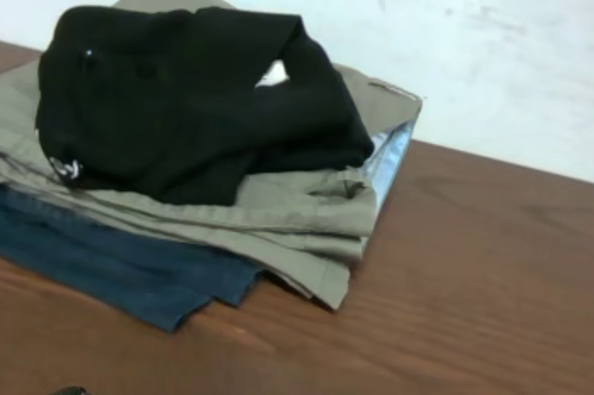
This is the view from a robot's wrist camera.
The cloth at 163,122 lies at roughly 33.1cm from the camera.
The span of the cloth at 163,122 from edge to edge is 20.0cm.
